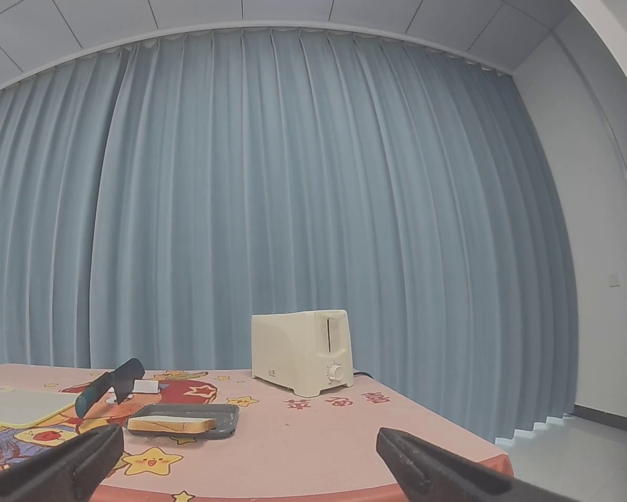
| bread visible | Yes |
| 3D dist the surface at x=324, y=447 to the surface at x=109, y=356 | 1.264 m |
